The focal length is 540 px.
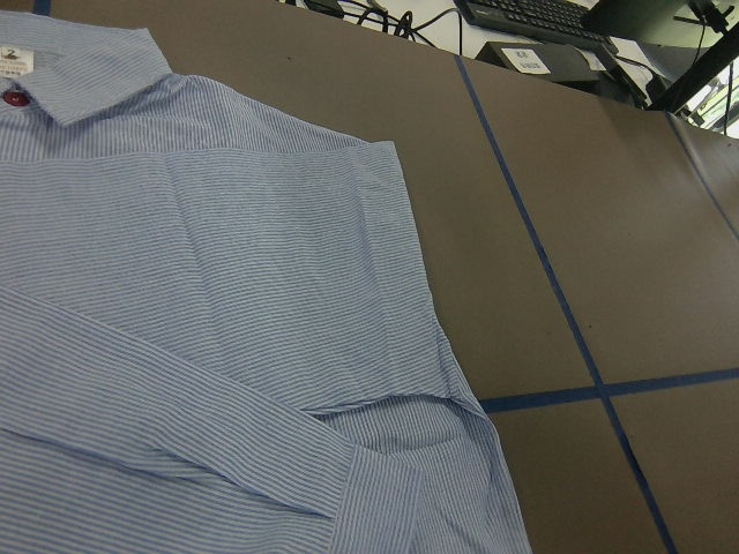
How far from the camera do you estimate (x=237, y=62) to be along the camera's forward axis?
1.432 ft

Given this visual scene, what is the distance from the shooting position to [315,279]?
355 mm

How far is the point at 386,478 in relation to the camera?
305 mm

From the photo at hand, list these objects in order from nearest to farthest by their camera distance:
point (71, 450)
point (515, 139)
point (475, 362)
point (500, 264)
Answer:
point (71, 450) < point (475, 362) < point (500, 264) < point (515, 139)

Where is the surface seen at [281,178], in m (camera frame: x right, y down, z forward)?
(-0.064, -0.074, 0.388)

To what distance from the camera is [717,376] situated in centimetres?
51.8

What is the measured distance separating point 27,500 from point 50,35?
0.300 m

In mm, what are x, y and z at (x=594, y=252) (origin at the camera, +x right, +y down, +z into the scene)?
(222, -28, 533)

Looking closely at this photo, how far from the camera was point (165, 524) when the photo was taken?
0.805ft

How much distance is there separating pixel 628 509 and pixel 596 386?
0.093 metres

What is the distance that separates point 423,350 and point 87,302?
0.662 ft

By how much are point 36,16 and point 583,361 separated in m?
0.478

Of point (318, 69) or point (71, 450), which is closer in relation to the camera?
point (71, 450)

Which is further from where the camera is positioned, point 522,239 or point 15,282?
point 522,239

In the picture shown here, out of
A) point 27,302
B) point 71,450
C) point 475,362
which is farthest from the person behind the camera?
point 475,362

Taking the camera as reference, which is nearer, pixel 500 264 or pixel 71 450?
pixel 71 450

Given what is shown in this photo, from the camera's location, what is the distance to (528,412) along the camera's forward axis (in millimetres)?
384

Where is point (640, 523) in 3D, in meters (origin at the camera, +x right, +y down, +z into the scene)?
(0.191, 0.172, 0.378)

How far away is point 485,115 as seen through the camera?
0.574 metres

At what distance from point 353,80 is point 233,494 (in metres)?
0.377

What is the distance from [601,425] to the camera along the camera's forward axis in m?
0.412

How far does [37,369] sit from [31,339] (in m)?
0.016

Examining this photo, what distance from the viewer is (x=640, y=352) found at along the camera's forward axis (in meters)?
0.482
